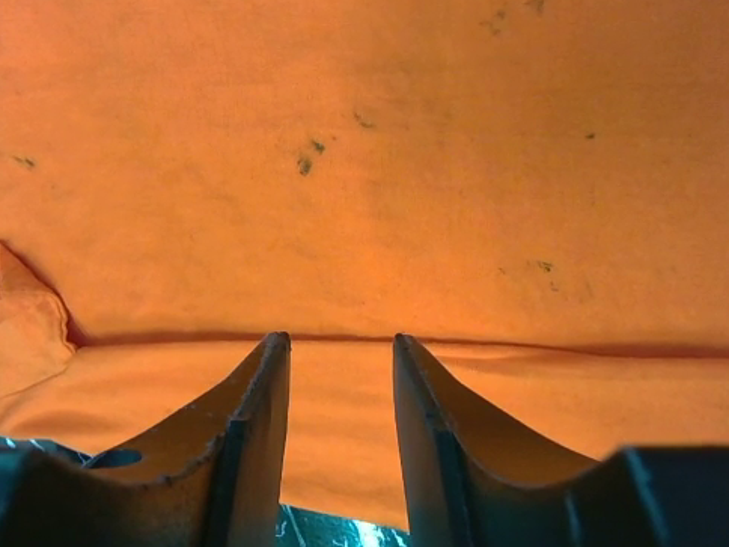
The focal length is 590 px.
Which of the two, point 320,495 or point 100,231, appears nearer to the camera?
point 100,231

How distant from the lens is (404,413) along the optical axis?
12.4 centimetres

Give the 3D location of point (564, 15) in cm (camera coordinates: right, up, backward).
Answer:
(5.5, 7.1, -16.3)

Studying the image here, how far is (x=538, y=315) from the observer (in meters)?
0.209

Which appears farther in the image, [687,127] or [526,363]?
[526,363]

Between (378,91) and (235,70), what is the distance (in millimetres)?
55

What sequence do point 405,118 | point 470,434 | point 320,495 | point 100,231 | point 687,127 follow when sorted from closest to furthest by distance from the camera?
point 470,434 < point 687,127 < point 405,118 < point 100,231 < point 320,495

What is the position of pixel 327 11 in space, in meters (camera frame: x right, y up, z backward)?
(-0.012, 0.084, -0.187)

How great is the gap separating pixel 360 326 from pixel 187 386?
0.376ft

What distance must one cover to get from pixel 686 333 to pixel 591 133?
0.073 m

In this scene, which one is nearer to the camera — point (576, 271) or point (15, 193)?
point (576, 271)

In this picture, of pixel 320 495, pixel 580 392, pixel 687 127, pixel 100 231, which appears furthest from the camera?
pixel 320 495

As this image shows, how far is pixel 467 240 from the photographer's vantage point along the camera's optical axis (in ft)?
0.675

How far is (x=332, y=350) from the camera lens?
0.251 m

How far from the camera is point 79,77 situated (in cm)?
23.7

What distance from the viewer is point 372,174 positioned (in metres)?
0.207

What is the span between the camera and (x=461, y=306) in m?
0.219

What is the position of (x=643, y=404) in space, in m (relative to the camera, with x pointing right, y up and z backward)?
(0.098, -0.046, -0.208)

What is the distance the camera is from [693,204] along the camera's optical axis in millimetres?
174

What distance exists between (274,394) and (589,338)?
0.132m

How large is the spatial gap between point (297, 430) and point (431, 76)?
0.587 feet

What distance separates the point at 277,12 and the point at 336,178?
59 mm

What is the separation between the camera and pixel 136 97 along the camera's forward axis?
23.1 centimetres
